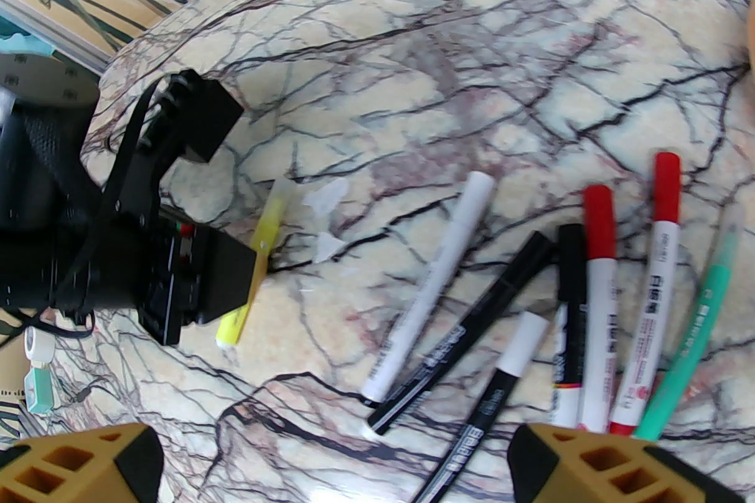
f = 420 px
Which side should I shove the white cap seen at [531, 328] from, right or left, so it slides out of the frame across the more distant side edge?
right
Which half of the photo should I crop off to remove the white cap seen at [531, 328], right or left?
right
